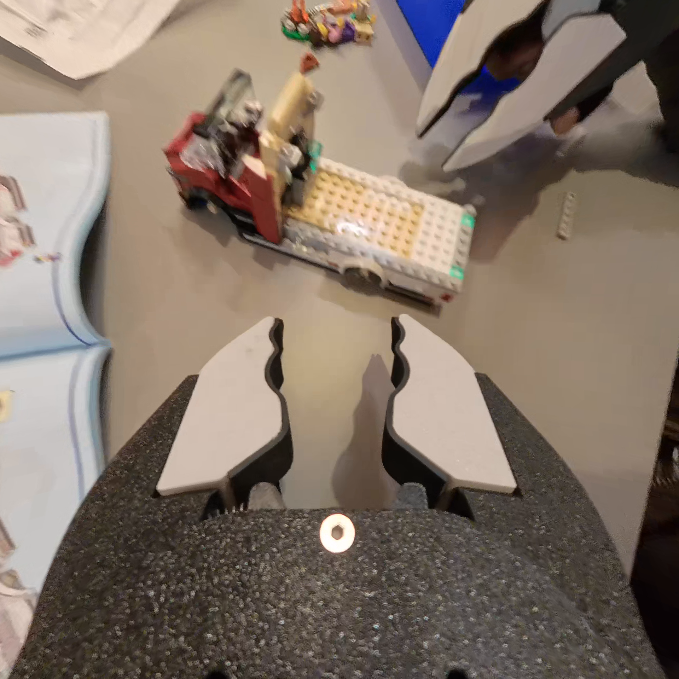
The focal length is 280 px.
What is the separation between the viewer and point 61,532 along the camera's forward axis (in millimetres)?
124

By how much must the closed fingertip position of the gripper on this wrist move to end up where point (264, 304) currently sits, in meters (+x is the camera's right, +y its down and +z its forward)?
(-0.046, -0.012, 0.033)

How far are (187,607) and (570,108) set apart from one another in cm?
24.9

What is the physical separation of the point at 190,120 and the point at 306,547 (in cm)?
21.4

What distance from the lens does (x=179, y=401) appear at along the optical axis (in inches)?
3.19

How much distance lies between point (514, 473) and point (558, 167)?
295 mm

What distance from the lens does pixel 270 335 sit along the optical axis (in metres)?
0.111

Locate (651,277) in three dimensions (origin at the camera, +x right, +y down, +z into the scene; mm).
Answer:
(243, -48, 221)

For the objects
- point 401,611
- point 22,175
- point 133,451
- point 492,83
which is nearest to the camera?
point 401,611

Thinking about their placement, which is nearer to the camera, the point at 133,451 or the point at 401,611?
the point at 401,611

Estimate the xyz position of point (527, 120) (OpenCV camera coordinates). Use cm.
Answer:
(10.7, -12.5, 16.3)

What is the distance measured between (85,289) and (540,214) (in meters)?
0.322

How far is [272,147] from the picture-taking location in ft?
0.414

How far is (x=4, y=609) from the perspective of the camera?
11.6 cm

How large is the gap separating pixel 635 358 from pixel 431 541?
0.794ft

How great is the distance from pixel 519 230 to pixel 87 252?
0.972ft

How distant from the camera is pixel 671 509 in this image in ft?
0.539

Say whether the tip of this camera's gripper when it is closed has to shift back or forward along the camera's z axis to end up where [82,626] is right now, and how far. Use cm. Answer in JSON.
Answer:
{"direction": "back", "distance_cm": 10.2}

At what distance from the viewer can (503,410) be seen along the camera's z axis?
3.09 inches

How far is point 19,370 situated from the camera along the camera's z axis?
0.136 meters

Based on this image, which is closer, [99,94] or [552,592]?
[552,592]

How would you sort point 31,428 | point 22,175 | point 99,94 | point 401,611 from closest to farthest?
1. point 401,611
2. point 31,428
3. point 22,175
4. point 99,94

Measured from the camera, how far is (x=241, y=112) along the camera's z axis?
16.3 cm

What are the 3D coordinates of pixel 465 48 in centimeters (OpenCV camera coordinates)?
(7.1, -16.3, 16.0)

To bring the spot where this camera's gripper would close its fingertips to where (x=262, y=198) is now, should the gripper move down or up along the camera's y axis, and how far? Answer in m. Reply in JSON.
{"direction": "up", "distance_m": 0.064}

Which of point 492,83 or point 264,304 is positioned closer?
point 264,304

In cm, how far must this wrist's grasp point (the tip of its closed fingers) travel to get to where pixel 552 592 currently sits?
11.7
